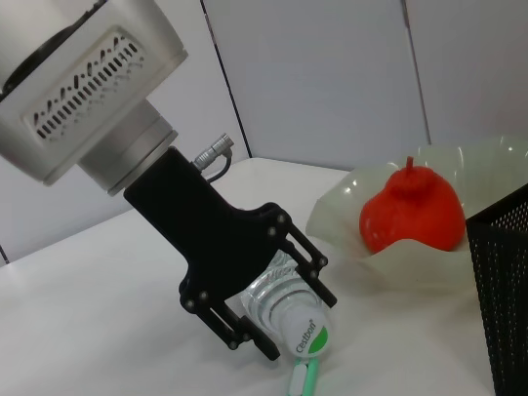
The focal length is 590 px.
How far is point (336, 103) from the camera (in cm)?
73.3
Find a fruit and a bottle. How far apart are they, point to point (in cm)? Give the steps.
Fruit: pixel (416, 207), depth ≈ 47.7 cm
Bottle: pixel (282, 304), depth ≈ 39.0 cm
Difference in the image plane ≈ 12.9 cm
Depth difference = 47.7 - 39.0 = 8.7 cm
Total distance = √(difference in the image plane² + depth difference²) = √(12.9² + 8.7²) = 15.6 cm
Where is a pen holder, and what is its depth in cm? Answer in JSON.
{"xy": [520, 238], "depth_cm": 26.5}
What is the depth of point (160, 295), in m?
0.586
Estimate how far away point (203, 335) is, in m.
0.488
